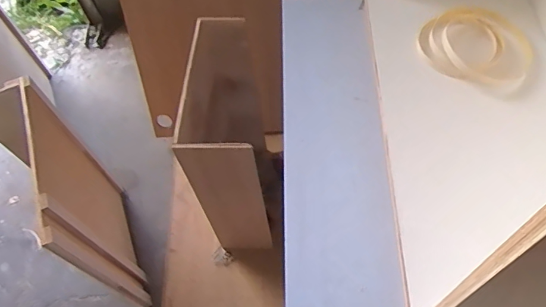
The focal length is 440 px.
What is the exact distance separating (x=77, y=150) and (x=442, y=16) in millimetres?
1243

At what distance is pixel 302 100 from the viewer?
91.0 cm

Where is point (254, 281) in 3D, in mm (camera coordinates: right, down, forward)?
(-60, 425, 1458)

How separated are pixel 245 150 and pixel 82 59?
4.689ft

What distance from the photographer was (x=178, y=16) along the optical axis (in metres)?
1.564

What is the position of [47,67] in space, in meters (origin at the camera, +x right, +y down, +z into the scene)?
(-1.062, -0.404, 2.069)

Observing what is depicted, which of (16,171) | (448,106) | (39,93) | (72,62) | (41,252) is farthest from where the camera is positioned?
(72,62)

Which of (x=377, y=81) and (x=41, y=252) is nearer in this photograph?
(x=377, y=81)

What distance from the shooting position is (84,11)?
7.153ft

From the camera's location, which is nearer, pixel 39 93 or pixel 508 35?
pixel 508 35

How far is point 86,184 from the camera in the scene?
1.560 m

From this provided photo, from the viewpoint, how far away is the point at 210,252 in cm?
150.5

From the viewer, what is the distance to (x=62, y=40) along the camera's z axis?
2.125 metres

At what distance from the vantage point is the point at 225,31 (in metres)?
1.252

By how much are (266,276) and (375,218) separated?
2.522ft

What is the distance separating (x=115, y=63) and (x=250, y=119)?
0.956 metres

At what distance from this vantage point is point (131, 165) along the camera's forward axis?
1.987m

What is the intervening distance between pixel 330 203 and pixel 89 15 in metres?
1.872

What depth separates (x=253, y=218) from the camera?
48.59 inches

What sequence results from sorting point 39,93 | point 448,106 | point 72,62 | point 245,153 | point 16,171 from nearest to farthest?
point 448,106 < point 245,153 < point 39,93 < point 16,171 < point 72,62

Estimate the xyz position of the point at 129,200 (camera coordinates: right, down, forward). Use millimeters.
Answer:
(-554, 180, 1696)

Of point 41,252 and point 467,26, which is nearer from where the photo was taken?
point 467,26

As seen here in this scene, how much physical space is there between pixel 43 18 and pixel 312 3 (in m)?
1.808
